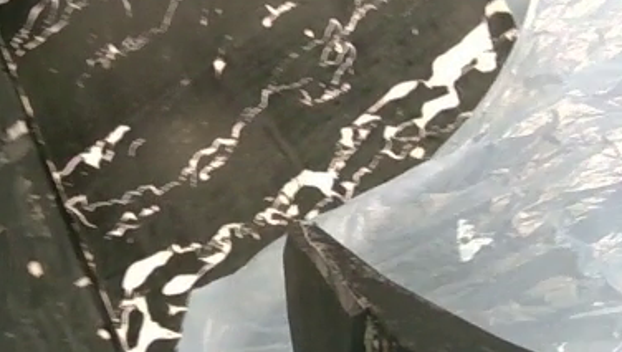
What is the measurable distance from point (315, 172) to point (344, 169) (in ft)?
0.04

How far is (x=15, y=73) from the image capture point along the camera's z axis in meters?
0.36

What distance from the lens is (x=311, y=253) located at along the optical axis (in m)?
0.12

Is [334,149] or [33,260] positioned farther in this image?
[33,260]

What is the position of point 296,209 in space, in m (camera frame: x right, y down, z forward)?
(-0.007, 0.013, 0.294)

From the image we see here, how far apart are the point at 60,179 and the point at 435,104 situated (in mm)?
176

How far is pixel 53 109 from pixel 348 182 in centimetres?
15.7

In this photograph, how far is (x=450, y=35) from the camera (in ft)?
0.97

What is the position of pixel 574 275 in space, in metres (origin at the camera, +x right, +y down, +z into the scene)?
(0.073, 0.028, 0.220)

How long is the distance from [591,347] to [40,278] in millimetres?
229

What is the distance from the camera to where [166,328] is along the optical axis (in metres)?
0.30

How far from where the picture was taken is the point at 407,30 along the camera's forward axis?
301 mm

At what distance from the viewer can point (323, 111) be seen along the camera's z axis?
11.90 inches

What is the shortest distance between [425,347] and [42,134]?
301 mm

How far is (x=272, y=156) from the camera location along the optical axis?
30.4cm

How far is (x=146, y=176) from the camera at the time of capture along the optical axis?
319 millimetres

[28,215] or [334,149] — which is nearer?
[334,149]

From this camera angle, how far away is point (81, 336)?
30.8cm

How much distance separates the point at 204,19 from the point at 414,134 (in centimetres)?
11.5

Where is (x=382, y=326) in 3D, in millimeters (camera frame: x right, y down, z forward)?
(8, 18, 91)
